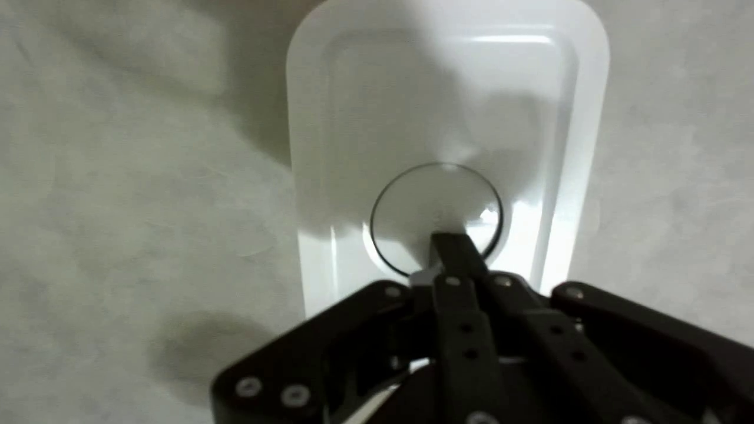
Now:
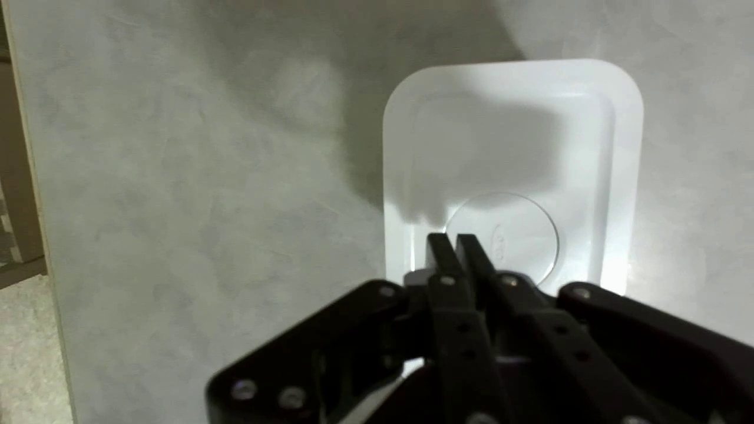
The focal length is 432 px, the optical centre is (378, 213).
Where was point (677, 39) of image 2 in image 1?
out of view
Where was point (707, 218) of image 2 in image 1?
[608, 171]
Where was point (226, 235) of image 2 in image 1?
[81, 206]
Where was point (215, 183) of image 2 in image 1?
[56, 141]
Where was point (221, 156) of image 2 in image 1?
[59, 106]
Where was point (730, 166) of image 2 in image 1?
[632, 119]
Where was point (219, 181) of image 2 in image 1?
[60, 138]
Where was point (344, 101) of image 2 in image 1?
[222, 37]
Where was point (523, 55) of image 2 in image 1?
out of view
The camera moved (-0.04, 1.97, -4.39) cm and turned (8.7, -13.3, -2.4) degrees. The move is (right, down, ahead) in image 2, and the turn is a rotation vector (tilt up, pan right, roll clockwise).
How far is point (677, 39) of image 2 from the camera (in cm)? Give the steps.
In image 1: out of view, so can't triangulate
Estimated depth ≈ 30.1 cm
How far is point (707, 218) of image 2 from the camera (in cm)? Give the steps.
In image 1: (608, 171)
Lens distortion: small
Corrected for the turn = (608, 171) rotated by (-8.7, 13.3, 2.4) degrees = (758, 249)
Parallax in x = 758 - 707 = 51 px
Pixels from centre = 758 - 378 = 380 px
Depth = (focal length · move right - pixels from centre · move ahead) / parallax = (432 · (-0.04) - 380 · (-4.39)) / 51 = (-17.28 - (-1668.2)) / 51 = 1650.92 / 51 = 32.4 cm
